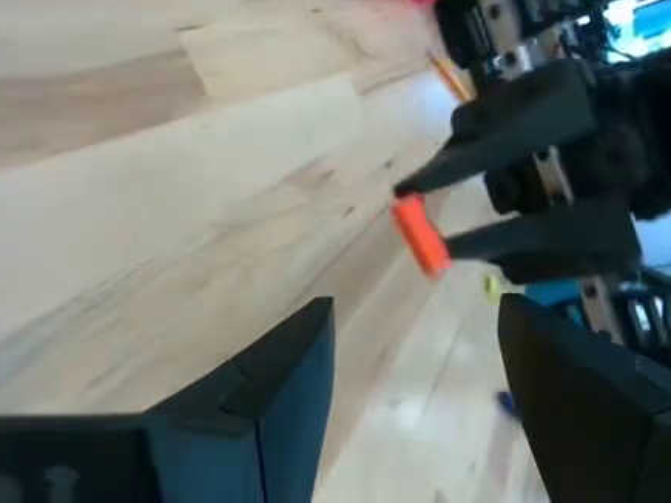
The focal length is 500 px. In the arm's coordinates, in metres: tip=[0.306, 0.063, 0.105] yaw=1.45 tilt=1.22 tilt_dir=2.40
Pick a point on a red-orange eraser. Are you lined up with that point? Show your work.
Red-orange eraser: at (423, 239)
Going straight down, the gripper lands at: (110, 380)
Offset right in the image ≈ 0.011 m
Offset up in the image ≈ 0.026 m
Image right, in the arm's axes = (cos(yaw), sin(yaw)) = (cos(1.45), sin(1.45)) = (0.121, 0.993)
Image up, in the arm's axes = (-sin(yaw), cos(yaw)) = (-0.993, 0.121)
Move = offset right · image right + offset up · image up = 0.011 · (0.121, 0.993) + 0.026 · (-0.993, 0.121) = (-0.024, 0.014) m
Target = tip + move = (0.306, 0.063) + (-0.024, 0.014) = (0.282, 0.077) m
Length of the move = √((-0.024)² + 0.014²) = 0.028 m
Lined up (within 0.02 m)? 0.028 ≥ 0.02, so no
